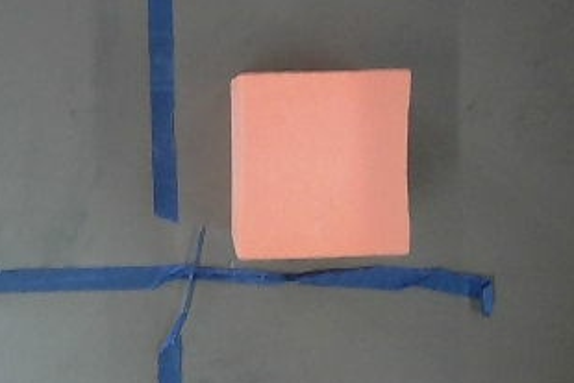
<question>Quick check: the orange block wider than 5 inches?
1. Yes
2. No</question>
<answer>2. No</answer>
<question>The orange block is how far from the camera?
1. 7.7 inches
2. 11.4 inches</question>
<answer>2. 11.4 inches</answer>
